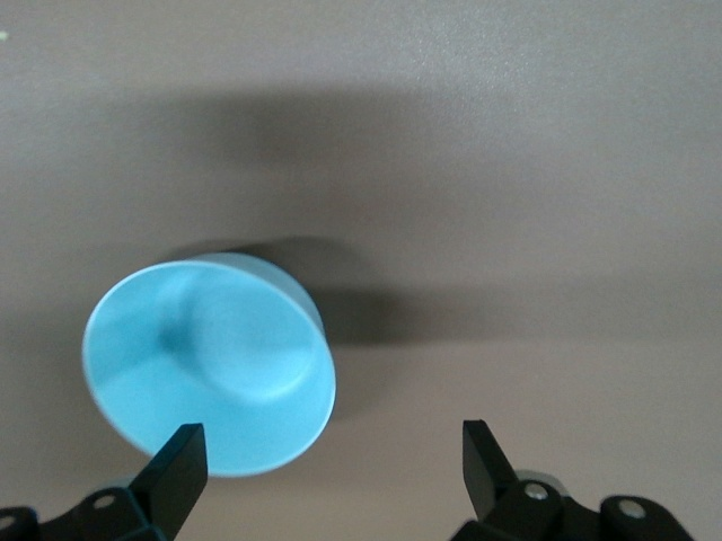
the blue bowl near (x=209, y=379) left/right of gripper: left
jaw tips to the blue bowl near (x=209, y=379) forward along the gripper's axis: 98mm
